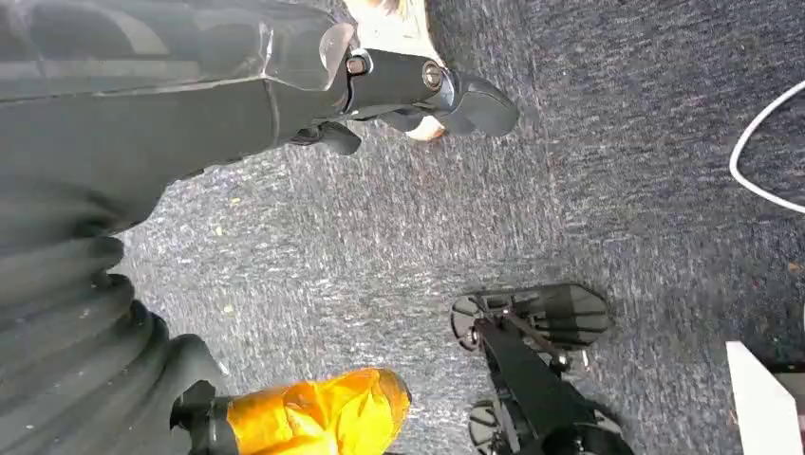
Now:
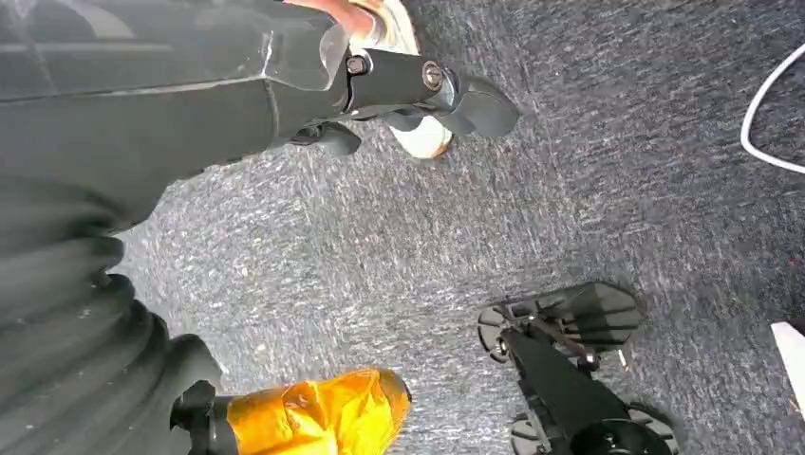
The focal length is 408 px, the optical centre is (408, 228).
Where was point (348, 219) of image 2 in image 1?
[334, 191]
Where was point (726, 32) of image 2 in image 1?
[734, 57]
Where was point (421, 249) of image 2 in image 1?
[405, 231]
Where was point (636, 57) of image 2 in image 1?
[644, 69]
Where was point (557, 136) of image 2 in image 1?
[555, 136]
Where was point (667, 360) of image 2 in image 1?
[627, 365]
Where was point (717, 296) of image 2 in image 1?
[682, 310]
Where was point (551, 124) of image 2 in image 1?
[550, 124]
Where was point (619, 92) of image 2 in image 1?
[622, 101]
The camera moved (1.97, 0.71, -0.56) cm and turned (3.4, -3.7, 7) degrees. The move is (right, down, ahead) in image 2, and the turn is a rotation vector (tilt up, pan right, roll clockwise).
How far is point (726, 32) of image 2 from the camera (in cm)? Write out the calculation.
In image 1: (734, 57)
Lens distortion: small
With the camera's turn undone = (734, 57) rotated by (-3.4, 3.7, -7) degrees = (747, 36)
Disparity in x = 747 − 726 = 21 px
Pixels from centre = 747 − 408 = 339 px
Depth = (focal length × move right − pixels from centre × move ahead) / disparity = (408 × 1.97 − 339 × (-0.56)) / 21 = (803.76 − (-189.84)) / 21 = 993.6 / 21 = 47.3 cm
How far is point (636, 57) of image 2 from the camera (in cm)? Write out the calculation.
In image 1: (644, 69)
Lens distortion: small
With the camera's turn undone = (644, 69) rotated by (-3.4, 3.7, -7) degrees = (654, 61)
Disparity in x = 654 − 636 = 18 px
Pixels from centre = 654 − 408 = 246 px
Depth = (focal length × move right − pixels from centre × move ahead) / disparity = (408 × 1.97 − 246 × (-0.56)) / 18 = (803.76 − (-137.76)) / 18 = 941.52 / 18 = 52.3 cm
